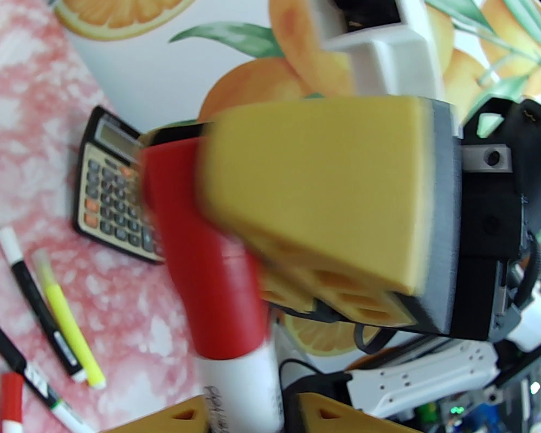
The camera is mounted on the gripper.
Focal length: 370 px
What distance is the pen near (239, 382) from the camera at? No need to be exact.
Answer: Around 0.06 m.
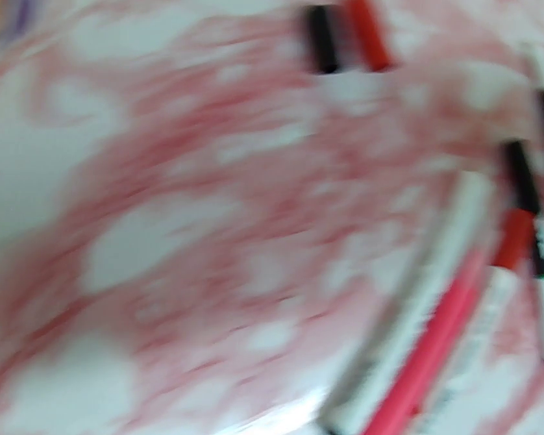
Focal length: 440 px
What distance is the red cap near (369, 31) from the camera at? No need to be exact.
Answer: Around 0.19 m.
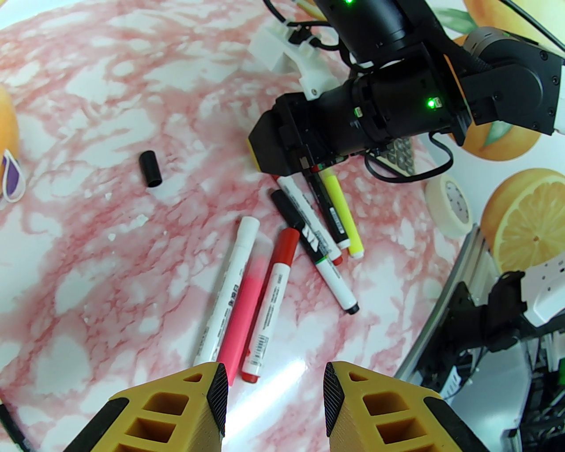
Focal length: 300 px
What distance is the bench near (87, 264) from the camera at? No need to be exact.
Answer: Around 0.20 m.
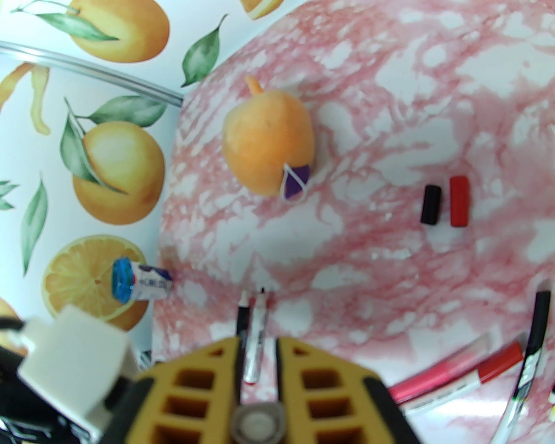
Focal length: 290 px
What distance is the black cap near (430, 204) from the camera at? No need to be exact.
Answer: Around 0.20 m.
